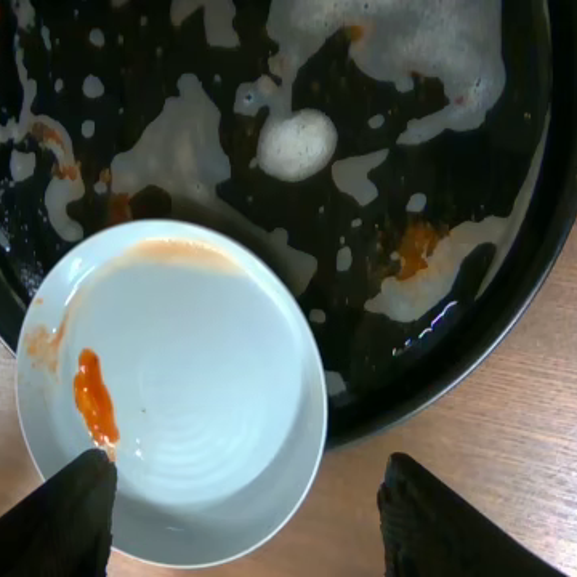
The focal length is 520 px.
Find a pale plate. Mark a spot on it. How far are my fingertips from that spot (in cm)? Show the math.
Where the fingertips would meet: at (242, 478), depth ~ 9.5 cm
Pale plate: at (186, 318), depth ~ 28.7 cm
Ahead = object depth - fingertip depth = 28.7 - 9.5 = 19.2 cm
Right of the fingertips ~ -3.1 cm
Down from the fingertips ~ -1.8 cm
Total distance = sqrt(ahead**2 + right**2 + down**2) = sqrt(19.2**2 + (-3.1)**2 + (-1.8)**2) = 19.5 cm
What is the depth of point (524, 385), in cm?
24.6
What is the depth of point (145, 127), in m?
0.283
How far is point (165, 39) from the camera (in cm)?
26.7
